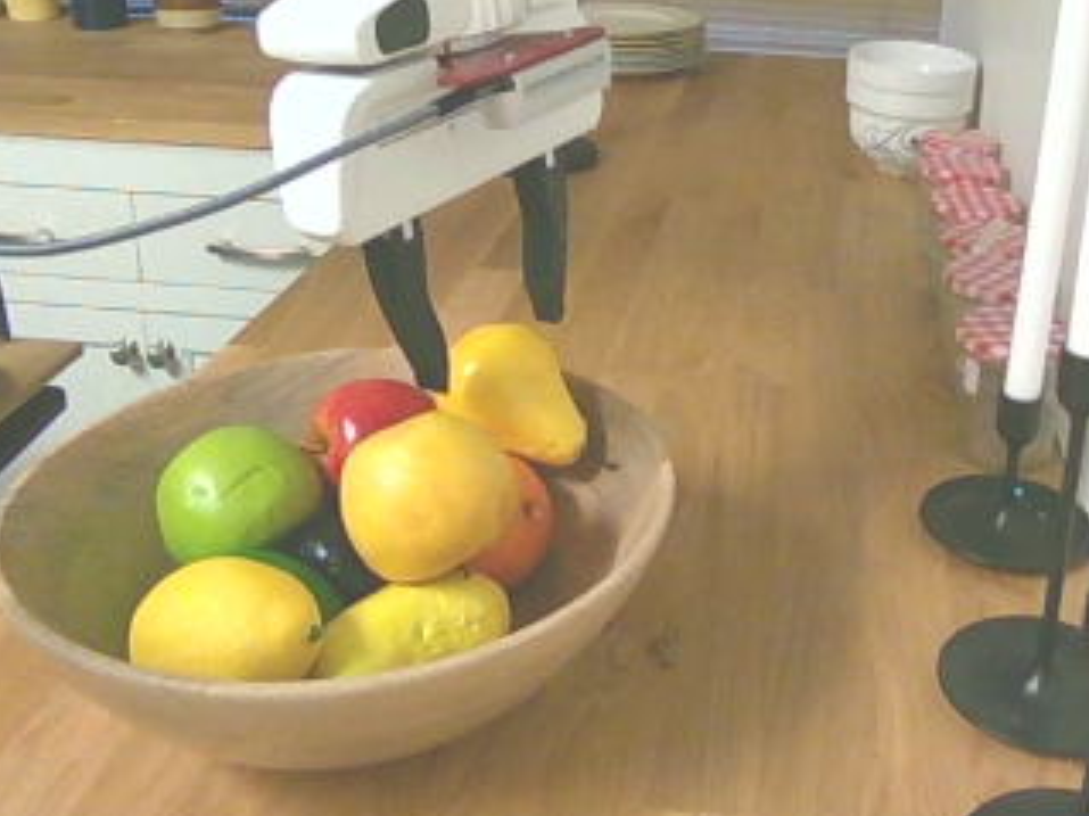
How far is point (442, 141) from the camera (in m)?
0.630
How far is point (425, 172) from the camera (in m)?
0.622
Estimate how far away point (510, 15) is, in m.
0.622
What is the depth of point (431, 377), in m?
0.660
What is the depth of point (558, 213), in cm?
71.9
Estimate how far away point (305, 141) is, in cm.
57.5
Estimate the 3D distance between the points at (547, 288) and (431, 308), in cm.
8.9
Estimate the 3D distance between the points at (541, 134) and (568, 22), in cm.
6.1
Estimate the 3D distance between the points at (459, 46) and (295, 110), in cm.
8.3
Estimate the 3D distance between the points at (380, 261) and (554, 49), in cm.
14.4
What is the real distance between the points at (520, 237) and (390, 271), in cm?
10.1
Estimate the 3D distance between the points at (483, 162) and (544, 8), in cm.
8.7
